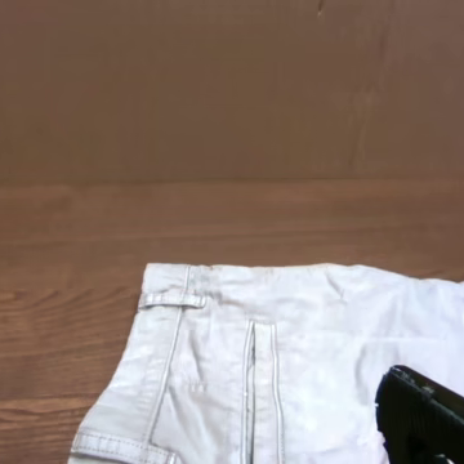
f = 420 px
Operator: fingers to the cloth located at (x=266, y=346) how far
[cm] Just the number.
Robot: 25.2
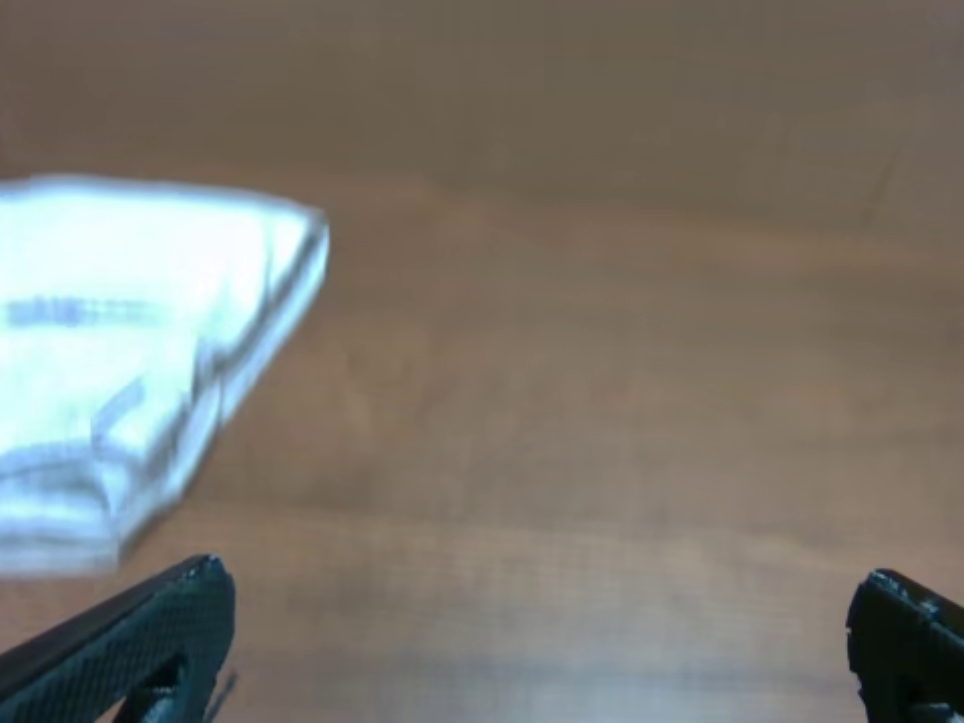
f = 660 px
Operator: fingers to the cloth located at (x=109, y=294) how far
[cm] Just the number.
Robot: 39.0
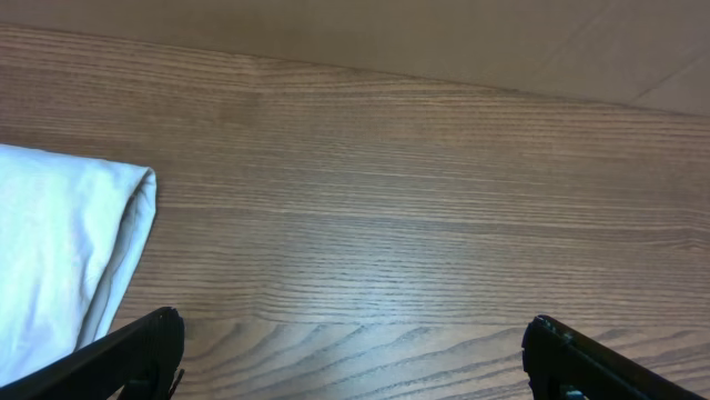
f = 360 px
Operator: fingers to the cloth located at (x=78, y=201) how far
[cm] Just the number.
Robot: 22.8
